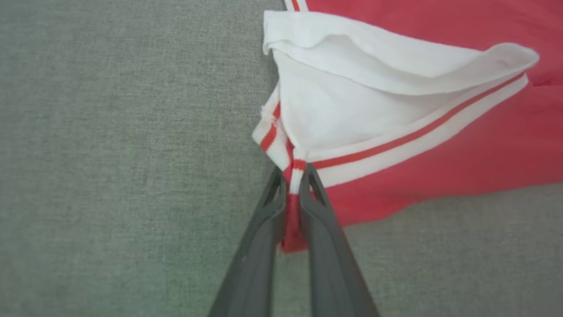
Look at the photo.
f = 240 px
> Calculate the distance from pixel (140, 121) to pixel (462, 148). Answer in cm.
About 17.3 cm.
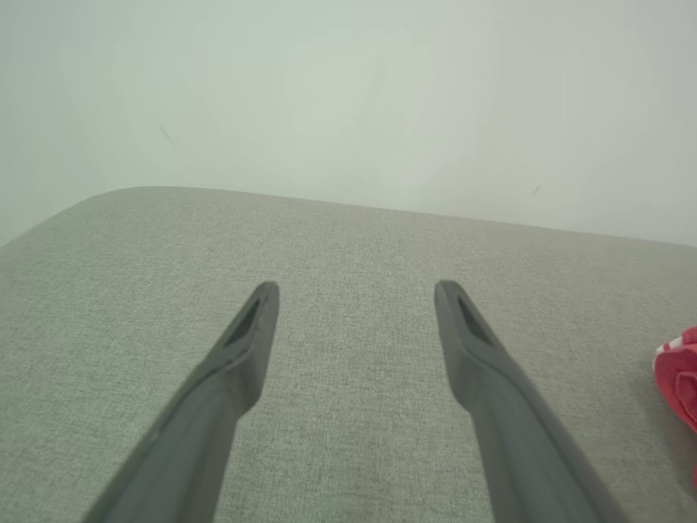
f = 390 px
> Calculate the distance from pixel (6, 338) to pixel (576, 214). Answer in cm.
About 71.8 cm.
